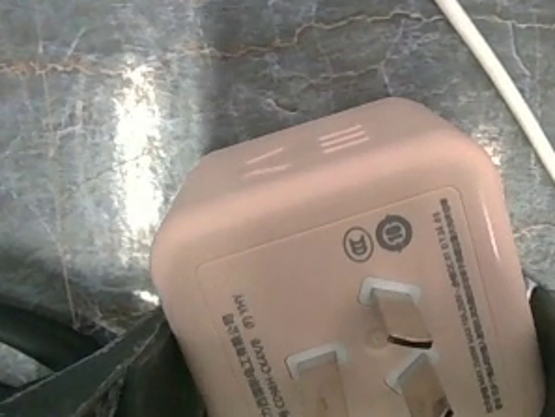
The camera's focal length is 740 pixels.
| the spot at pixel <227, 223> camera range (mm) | 107 |
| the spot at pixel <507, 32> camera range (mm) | 160 |
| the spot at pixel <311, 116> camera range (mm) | 168 |
